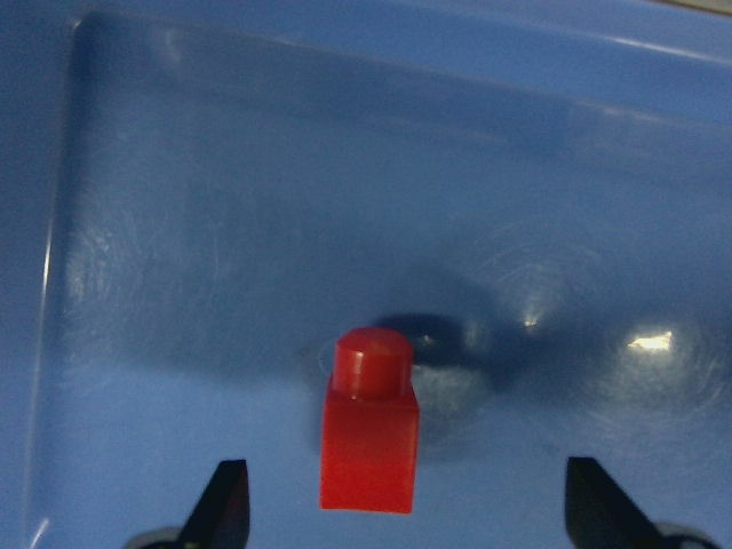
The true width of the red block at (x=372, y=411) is 0.030 m.
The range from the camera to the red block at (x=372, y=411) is 0.167 m.
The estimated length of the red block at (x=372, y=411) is 0.059 m.
